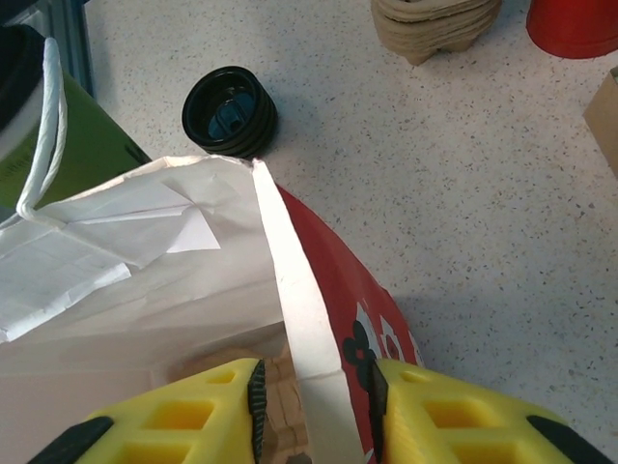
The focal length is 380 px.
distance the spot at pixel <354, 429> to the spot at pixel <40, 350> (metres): 0.202
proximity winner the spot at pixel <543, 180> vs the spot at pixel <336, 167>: spot at pixel <543, 180>
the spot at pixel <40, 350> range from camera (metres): 0.205
